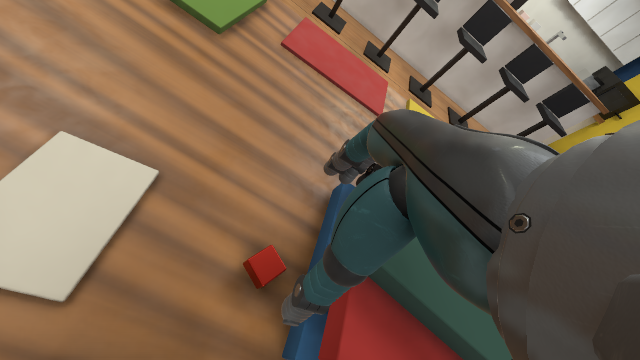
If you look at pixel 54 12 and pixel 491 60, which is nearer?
pixel 54 12

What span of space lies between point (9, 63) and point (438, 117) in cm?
314.0

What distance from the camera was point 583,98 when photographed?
2.613 m

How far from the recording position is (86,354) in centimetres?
18.2

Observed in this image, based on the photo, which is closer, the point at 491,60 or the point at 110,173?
the point at 110,173

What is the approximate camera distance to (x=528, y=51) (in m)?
2.443

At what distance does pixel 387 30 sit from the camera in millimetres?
2952

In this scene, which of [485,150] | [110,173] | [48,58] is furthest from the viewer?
[48,58]

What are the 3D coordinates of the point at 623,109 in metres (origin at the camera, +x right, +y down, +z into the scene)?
(4.312, -1.002, 3.491)

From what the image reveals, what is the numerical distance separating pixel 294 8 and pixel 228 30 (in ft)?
7.587

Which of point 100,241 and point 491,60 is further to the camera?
point 491,60

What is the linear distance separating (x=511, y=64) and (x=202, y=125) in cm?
330.6

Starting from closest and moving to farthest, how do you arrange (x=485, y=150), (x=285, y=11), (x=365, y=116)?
1. (x=485, y=150)
2. (x=365, y=116)
3. (x=285, y=11)

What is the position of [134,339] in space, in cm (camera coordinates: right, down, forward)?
(-15.0, 12.9, 19.8)

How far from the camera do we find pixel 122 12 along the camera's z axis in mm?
339

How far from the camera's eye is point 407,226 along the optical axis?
8.7 cm

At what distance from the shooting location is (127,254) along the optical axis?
0.724 ft

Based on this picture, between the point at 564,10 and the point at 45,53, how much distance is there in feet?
18.966

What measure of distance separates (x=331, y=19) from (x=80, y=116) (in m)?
2.824

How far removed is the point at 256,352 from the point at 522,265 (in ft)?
0.858

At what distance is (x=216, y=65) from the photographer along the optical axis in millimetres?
380

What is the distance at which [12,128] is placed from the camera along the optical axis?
0.221 m

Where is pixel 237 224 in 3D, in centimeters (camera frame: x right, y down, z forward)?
(-9.5, 5.1, 28.3)
